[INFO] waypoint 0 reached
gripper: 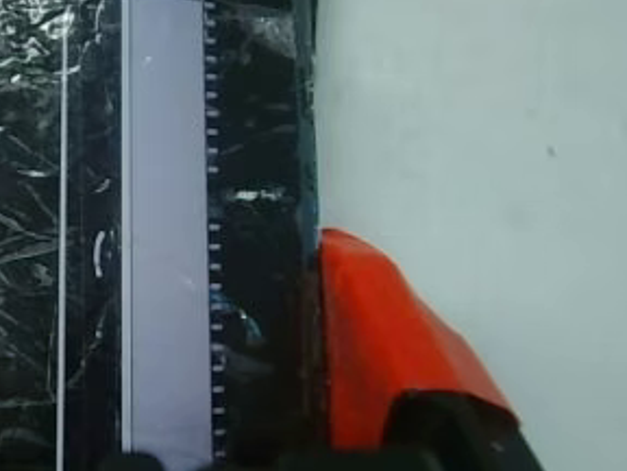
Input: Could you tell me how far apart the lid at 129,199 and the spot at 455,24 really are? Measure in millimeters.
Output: The lid at 129,199 and the spot at 455,24 sit about 125 millimetres from each other.
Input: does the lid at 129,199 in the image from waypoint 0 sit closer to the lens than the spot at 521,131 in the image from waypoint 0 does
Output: Yep.
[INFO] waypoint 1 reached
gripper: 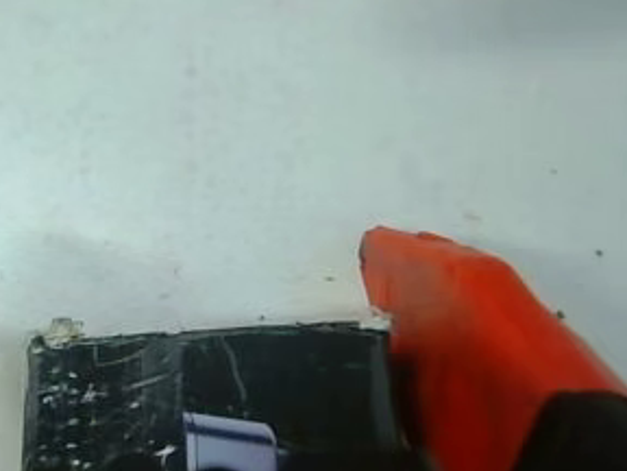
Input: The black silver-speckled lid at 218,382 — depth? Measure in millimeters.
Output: The camera sees the black silver-speckled lid at 218,382 at a depth of 101 millimetres.
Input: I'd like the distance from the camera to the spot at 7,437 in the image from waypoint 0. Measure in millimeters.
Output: The camera's distance to the spot at 7,437 in the image from waypoint 0 comes out to 90 millimetres.
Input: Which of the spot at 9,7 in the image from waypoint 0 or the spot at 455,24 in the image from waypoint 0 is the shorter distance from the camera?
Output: Between the spot at 9,7 in the image from waypoint 0 and the spot at 455,24 in the image from waypoint 0, the one that comes first in depth is the spot at 9,7 in the image from waypoint 0.
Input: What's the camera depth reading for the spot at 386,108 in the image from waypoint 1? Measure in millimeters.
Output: From the look of it, the spot at 386,108 in the image from waypoint 1 is 140 millimetres from the camera.
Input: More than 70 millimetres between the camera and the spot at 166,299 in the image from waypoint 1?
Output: Yep.
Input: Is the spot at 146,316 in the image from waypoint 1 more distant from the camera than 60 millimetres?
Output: Yep.
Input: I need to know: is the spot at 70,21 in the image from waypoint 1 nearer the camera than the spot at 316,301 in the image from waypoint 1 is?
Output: Nope.
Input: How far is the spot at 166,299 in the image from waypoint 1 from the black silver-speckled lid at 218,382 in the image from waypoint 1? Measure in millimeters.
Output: The spot at 166,299 in the image from waypoint 1 and the black silver-speckled lid at 218,382 in the image from waypoint 1 sit about 30 millimetres from each other.
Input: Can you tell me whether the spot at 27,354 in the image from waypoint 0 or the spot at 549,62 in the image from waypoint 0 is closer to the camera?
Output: Of the spot at 27,354 in the image from waypoint 0 and the spot at 549,62 in the image from waypoint 0, the one in front from the camera's view is the spot at 27,354 in the image from waypoint 0.
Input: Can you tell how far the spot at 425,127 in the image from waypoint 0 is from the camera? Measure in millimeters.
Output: The range from the camera to the spot at 425,127 in the image from waypoint 0 is 183 millimetres.
